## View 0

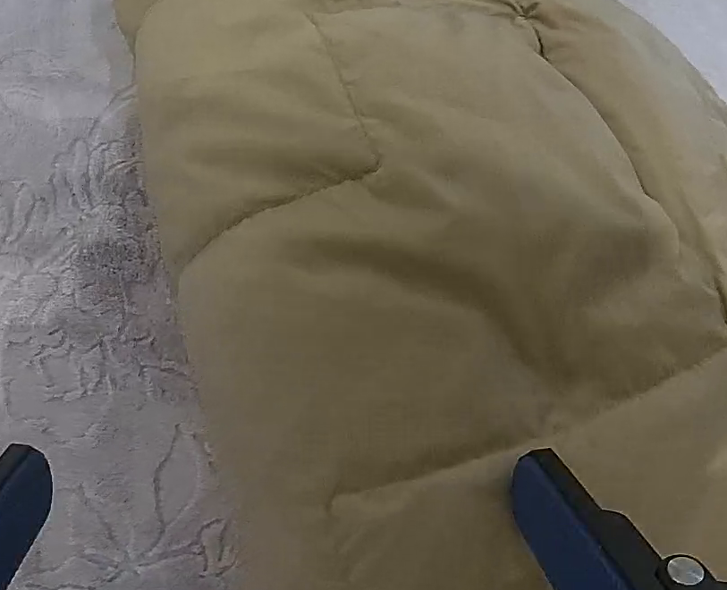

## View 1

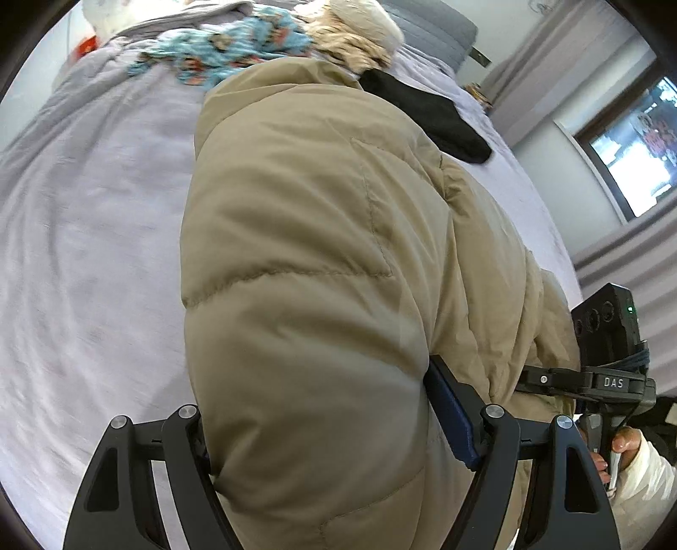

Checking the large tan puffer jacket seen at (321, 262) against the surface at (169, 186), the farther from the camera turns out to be the surface at (169, 186).
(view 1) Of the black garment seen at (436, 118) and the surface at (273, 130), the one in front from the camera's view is the surface at (273, 130).
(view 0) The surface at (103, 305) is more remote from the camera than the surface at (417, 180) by 5 centimetres.
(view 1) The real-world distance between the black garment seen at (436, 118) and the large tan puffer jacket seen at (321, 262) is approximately 72 centimetres.
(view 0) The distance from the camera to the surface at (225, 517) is 19 centimetres.
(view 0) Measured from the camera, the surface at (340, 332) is 13 centimetres away.
